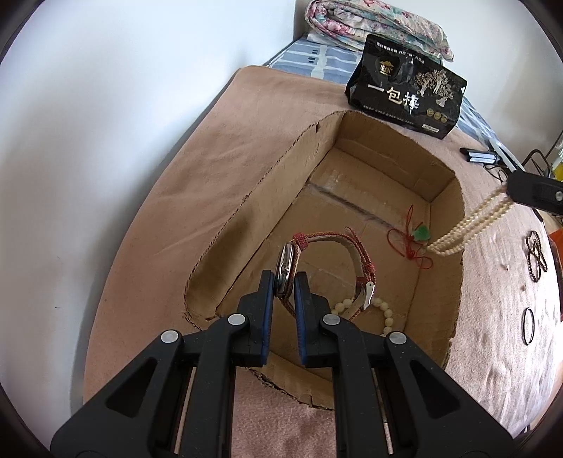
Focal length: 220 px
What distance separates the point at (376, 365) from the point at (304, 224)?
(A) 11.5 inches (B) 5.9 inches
B
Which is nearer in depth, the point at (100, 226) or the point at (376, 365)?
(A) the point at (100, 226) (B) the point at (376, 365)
B
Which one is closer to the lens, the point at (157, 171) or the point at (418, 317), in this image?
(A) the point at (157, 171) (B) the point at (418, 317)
B
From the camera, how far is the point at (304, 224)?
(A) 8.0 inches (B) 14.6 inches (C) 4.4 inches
A
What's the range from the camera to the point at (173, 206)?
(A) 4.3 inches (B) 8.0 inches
B
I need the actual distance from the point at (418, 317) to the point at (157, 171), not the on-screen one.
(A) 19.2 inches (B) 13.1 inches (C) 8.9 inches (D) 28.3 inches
B
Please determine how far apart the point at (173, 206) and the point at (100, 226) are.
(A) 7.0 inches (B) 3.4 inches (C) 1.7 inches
B
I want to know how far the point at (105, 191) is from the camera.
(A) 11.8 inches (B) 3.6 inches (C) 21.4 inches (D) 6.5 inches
D
